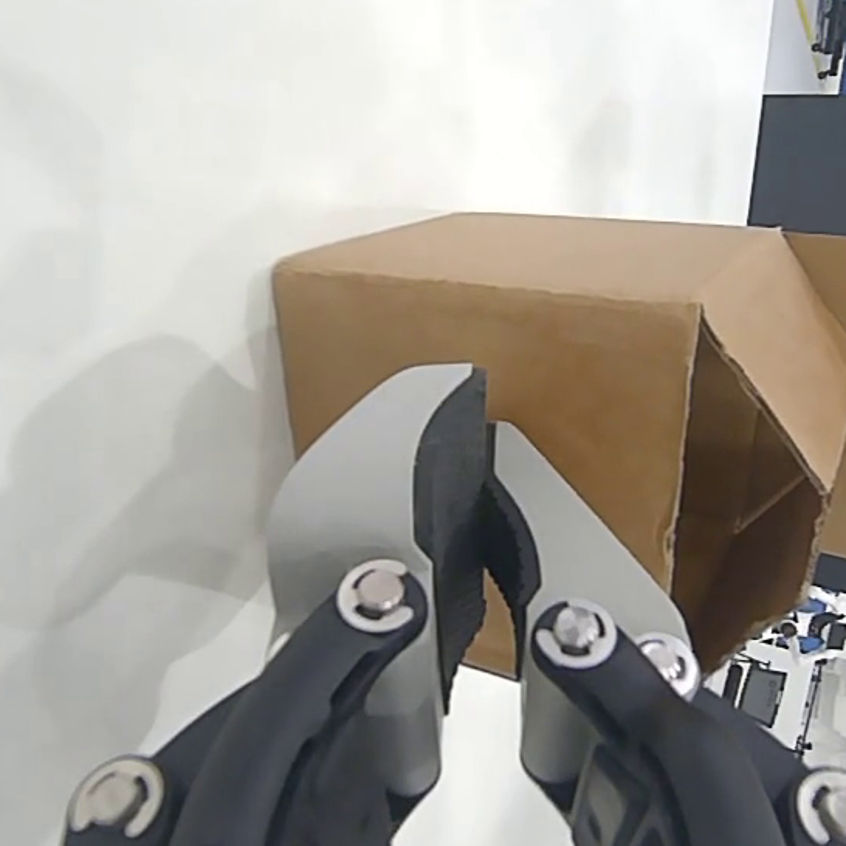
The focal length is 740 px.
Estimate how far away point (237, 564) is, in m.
0.151
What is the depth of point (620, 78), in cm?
29.7
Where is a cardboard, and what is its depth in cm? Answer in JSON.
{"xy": [800, 436], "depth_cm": 12.6}
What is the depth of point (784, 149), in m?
1.072
